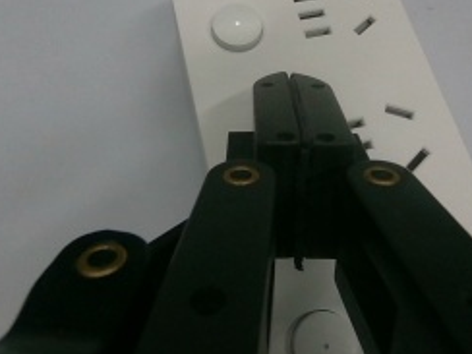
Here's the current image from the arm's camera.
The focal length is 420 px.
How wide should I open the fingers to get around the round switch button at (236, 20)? 1.4 centimeters
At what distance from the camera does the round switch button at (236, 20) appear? 12.1 centimeters
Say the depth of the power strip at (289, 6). 12.6 centimeters
